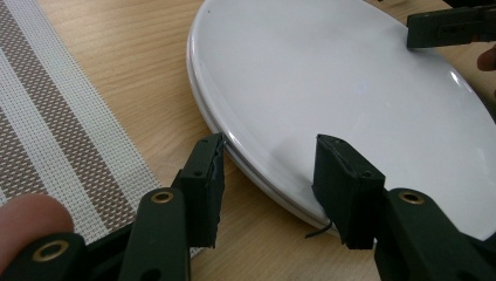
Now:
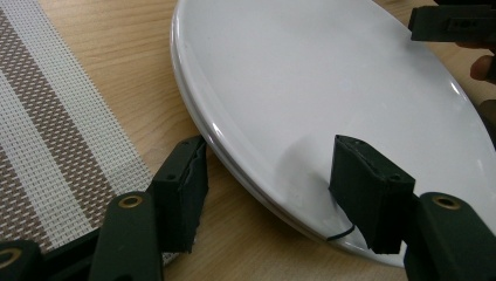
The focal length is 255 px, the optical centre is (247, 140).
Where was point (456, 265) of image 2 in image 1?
[428, 261]
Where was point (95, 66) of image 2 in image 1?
[111, 92]
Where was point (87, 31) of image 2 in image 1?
[103, 61]
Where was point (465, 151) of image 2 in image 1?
[473, 151]
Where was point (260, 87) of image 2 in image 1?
[260, 101]
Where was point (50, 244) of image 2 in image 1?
hidden
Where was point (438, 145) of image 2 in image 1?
[444, 147]
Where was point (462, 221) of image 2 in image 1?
on the gripper
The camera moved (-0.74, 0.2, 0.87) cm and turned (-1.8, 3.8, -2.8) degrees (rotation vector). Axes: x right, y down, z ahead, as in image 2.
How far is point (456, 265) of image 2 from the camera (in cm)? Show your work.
Same point in image 1: (428, 261)
Lens distortion: small
Without the rotation = (428, 261) rotated by (1.8, -3.8, 2.8) degrees = (396, 254)
Disparity in x = 396 - 456 = -60 px
Pixels from centre = 396 - 247 = 149 px
Depth = (focal length * move right - pixels from centre * move ahead) / disparity = (255 * (-0.74) - 149 * 0.87) / (-60) = (-188.7 - 129.63) / (-60) = -318.33 / (-60) = 5.3 cm
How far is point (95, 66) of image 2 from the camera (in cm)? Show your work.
Same point in image 1: (111, 92)
Lens distortion: small
Without the rotation = (111, 92) rotated by (1.8, -3.8, 2.8) degrees = (90, 74)
Disparity in y = 74 - 66 = 8 px, too small to triangulate
Depth by eye ~ 11.7 cm
